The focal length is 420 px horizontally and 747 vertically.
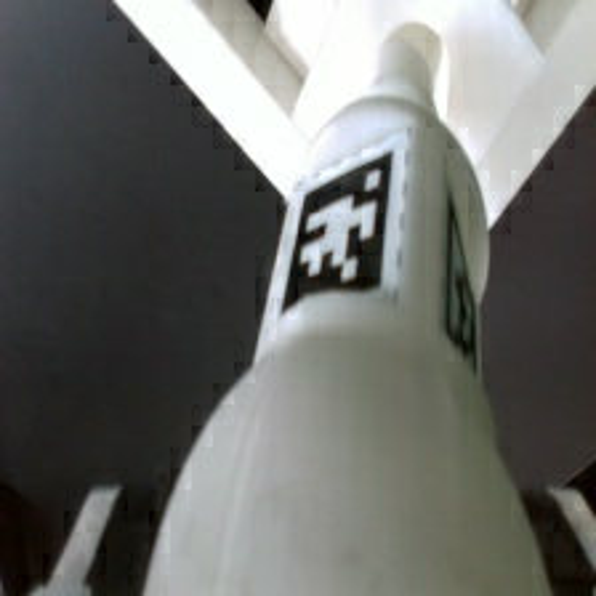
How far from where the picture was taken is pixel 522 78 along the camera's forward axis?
0.434ft

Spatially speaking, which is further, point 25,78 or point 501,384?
point 501,384

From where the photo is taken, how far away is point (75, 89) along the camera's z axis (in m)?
0.224

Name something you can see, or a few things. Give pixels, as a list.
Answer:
- bulb (347, 400)

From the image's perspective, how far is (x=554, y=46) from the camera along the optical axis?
0.154m

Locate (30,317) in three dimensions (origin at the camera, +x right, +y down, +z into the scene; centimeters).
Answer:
(-19.0, 1.0, 29.5)

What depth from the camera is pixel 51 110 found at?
0.231 metres

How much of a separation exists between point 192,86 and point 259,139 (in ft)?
0.101

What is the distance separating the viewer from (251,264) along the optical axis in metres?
0.253

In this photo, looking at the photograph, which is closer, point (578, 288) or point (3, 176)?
point (578, 288)

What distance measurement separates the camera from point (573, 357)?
24.7cm

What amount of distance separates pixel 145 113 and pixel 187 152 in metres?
0.024

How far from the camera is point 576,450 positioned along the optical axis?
27.4 centimetres

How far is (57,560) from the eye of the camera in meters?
0.425

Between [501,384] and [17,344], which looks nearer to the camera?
[501,384]

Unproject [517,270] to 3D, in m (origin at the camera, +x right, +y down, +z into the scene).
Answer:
(0.117, -0.007, 0.230)

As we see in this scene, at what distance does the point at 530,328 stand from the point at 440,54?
151 mm

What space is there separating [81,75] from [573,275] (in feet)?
0.879
